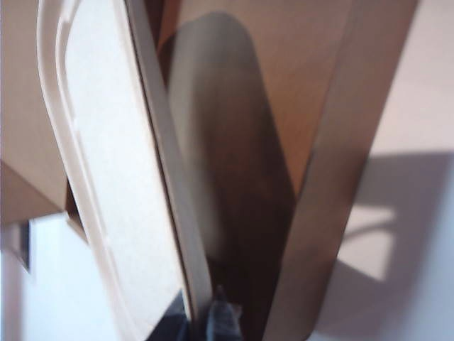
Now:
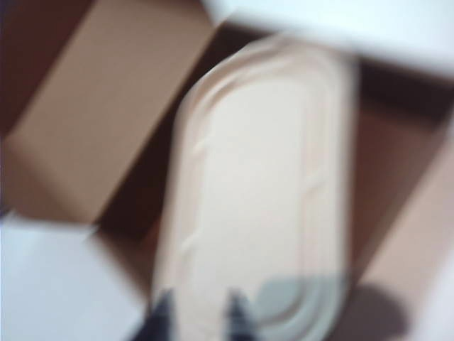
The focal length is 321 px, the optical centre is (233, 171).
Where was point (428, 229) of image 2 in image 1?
[433, 98]
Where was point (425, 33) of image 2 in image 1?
out of view
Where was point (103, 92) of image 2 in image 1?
[33, 62]
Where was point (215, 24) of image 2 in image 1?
out of view
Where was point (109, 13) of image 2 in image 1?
out of view
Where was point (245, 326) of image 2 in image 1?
on the gripper
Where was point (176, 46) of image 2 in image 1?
out of view
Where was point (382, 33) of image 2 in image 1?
out of view
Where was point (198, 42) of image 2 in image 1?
out of view
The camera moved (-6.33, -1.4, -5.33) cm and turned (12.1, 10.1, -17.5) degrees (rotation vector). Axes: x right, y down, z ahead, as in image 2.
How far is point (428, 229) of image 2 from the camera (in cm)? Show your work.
In image 1: (433, 98)
Lens distortion: small
Corrected for the turn = (433, 98) rotated by (-12.1, -10.1, 17.5) degrees = (363, 219)
Parallax in x = 363 − 428 = -65 px
Pixels from centre = 363 − 233 = 130 px
Depth = (focal length × move right − pixels from centre × move ahead) / parallax = (321 × (-6.33) − 130 × (-5.33)) / (-65) = (-2031.93 − (-692.9)) / (-65) = -1339.03 / (-65) = 20.6 cm
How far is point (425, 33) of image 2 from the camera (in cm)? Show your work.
In image 1: out of view, so can't triangulate
Estimated depth ≈ 24.1 cm
